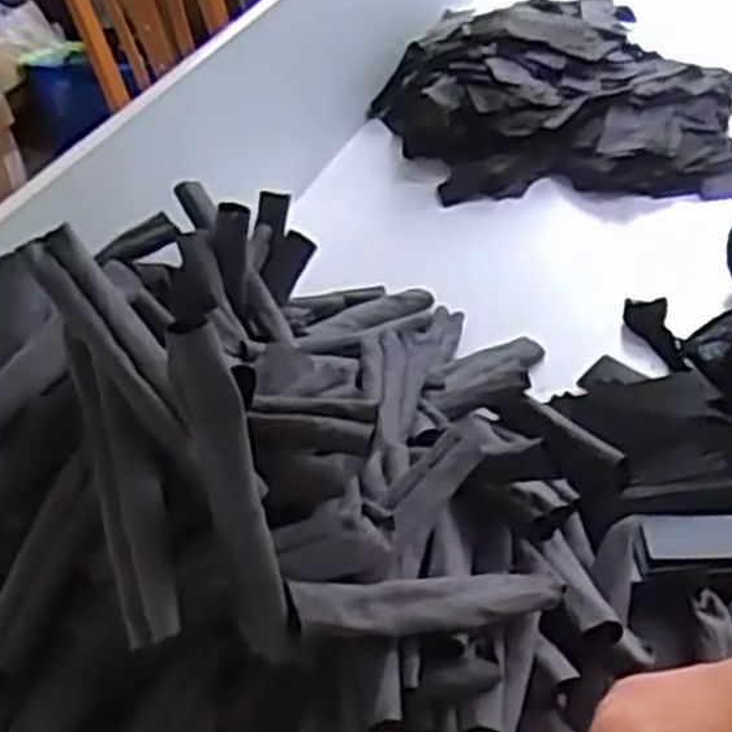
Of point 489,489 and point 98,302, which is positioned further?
point 489,489

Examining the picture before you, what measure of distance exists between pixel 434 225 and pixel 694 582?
652mm

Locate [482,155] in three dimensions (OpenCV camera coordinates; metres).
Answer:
(0.153, -0.276, 1.305)

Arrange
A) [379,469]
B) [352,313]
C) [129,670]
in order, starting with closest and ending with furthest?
[129,670] < [379,469] < [352,313]

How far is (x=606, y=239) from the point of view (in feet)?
4.109

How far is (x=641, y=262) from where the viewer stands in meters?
1.224

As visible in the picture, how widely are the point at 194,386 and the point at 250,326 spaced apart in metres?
0.381

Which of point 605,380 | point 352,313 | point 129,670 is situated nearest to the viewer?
point 129,670

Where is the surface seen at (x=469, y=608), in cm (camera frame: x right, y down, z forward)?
(6.2, 14.6, 59.9)

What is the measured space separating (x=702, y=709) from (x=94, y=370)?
355 millimetres

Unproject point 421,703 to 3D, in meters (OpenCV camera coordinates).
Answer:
(0.034, 0.206, 0.610)

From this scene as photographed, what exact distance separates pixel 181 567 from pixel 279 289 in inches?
19.89

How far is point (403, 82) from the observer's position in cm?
151.8

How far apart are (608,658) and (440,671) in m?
0.129

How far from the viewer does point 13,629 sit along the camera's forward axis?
0.546 m

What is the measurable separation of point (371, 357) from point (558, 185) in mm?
535

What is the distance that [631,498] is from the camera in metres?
0.784

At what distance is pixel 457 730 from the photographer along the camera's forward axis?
602mm

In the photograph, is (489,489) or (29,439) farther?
(489,489)

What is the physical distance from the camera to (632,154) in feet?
4.131

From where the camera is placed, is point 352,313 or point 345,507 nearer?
point 345,507

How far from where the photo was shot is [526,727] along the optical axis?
0.646m

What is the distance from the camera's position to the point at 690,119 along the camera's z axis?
1291mm
